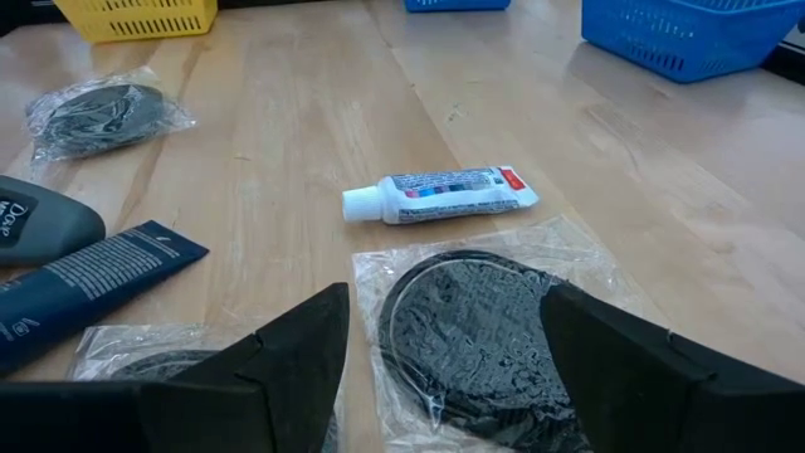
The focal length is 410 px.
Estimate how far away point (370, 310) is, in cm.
17.5
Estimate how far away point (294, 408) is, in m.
0.07
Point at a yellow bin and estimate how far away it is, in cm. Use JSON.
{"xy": [107, 19], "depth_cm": 42.6}
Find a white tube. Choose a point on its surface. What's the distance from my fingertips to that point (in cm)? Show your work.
Where the fingertips would meet: at (443, 301), depth ≈ 10.9 cm
White tube: at (409, 199), depth ≈ 20.4 cm
Ahead = object depth - fingertip depth = 20.4 - 10.9 = 9.5 cm
Right of the fingertips ≈ -0.8 cm
Down from the fingertips ≈ -3.4 cm
Straight-line distance = sqrt(ahead^2 + right^2 + down^2) = sqrt(9.5^2 + (-0.8)^2 + (-3.4)^2) = 10.1 cm
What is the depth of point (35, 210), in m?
0.19
